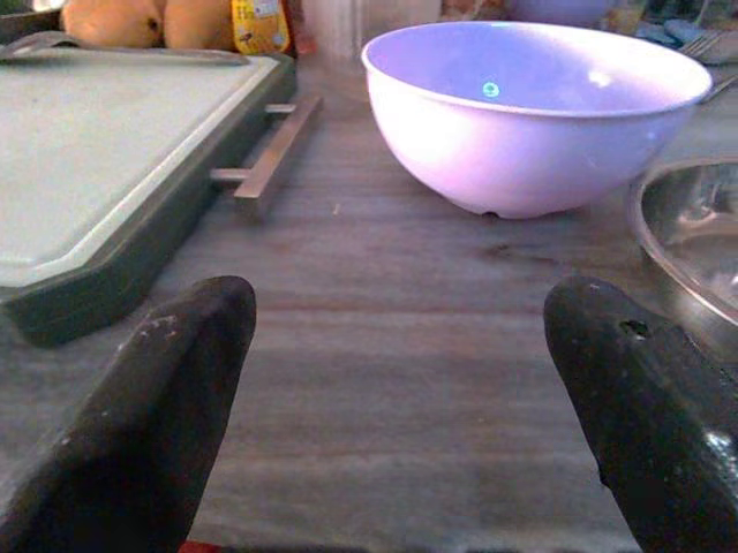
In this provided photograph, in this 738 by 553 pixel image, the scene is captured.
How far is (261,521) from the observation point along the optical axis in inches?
4.50

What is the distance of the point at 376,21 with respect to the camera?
0.311 meters

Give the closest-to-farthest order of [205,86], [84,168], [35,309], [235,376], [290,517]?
[235,376] → [290,517] → [35,309] → [84,168] → [205,86]

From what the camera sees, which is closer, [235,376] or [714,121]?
[235,376]

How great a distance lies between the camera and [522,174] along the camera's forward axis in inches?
6.55

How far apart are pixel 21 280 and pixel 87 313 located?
2.2 cm

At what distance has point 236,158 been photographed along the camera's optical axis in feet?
0.806

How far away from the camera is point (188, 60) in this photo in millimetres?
346

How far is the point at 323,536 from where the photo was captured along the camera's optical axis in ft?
0.368

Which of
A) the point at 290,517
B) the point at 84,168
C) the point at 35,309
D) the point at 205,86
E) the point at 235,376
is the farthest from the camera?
the point at 205,86

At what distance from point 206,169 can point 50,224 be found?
0.229ft

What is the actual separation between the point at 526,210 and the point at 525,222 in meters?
0.024

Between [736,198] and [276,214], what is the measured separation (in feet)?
0.673

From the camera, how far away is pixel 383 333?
16.0cm

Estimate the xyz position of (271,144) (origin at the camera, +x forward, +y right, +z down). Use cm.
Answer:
(23.9, -5.3, -6.8)

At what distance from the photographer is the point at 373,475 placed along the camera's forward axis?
122 millimetres

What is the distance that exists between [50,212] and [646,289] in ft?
0.771

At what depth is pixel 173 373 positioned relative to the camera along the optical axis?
63 mm

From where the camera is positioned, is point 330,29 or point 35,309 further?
point 330,29

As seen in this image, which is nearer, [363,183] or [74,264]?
[74,264]

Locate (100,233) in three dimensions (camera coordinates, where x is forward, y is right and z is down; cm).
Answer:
(16.8, -10.0, -1.6)

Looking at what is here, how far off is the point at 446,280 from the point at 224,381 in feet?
0.376

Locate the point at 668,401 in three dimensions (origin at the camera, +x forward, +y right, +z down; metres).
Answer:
(0.062, 0.040, 0.017)
